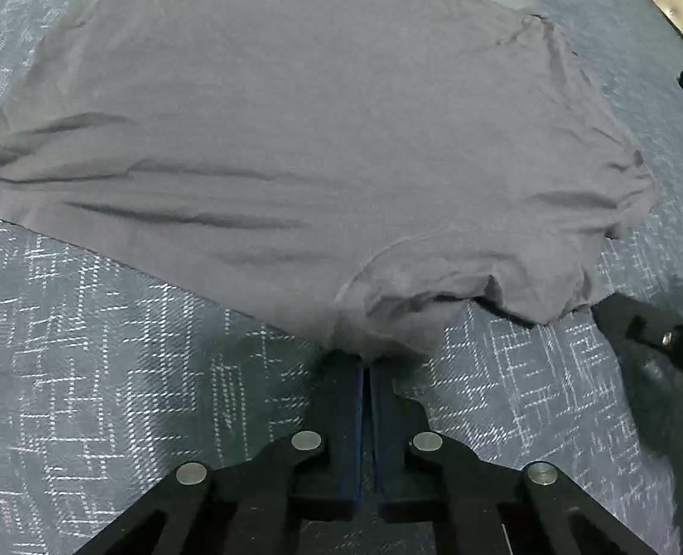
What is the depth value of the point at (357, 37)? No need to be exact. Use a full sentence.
As far as I can tell, the point at (357, 37) is 16 centimetres from the camera.
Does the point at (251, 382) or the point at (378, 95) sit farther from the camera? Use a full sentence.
Ranking the point at (251, 382) and the point at (378, 95) by depth, the farther comes out as the point at (378, 95).
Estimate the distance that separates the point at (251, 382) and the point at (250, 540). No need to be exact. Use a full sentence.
In the real scene, the point at (251, 382) and the point at (250, 540) are separated by 7 centimetres, point to point.
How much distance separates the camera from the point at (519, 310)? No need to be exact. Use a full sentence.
Looking through the camera, the point at (519, 310) is about 14 centimetres away.
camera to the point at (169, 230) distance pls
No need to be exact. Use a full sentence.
Along the camera's viewing axis, the point at (169, 230) is 12 centimetres out.
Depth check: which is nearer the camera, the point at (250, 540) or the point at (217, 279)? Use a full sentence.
Comparing how far the point at (250, 540) and the point at (217, 279) are from the camera, the nearer is the point at (250, 540).
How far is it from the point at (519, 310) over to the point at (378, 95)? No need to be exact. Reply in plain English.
Straight-line distance, the point at (519, 310) to the point at (378, 95): 11 centimetres.
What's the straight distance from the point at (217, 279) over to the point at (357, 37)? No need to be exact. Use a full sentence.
Between the point at (217, 279) and the point at (357, 37), the distance is 14 centimetres.
